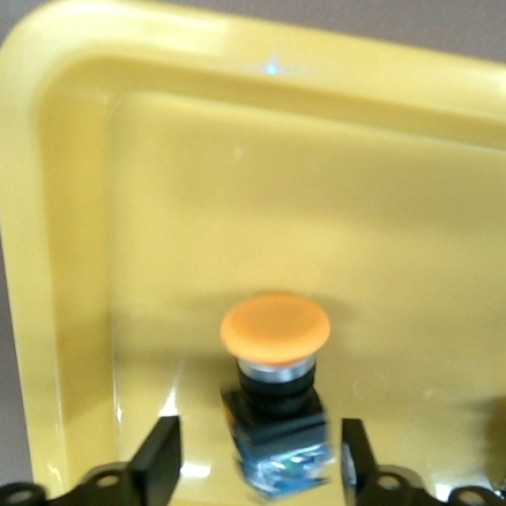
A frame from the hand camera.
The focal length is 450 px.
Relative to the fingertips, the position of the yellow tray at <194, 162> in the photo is higher.
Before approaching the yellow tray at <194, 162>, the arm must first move 0.02 m to the left and 0.10 m up.
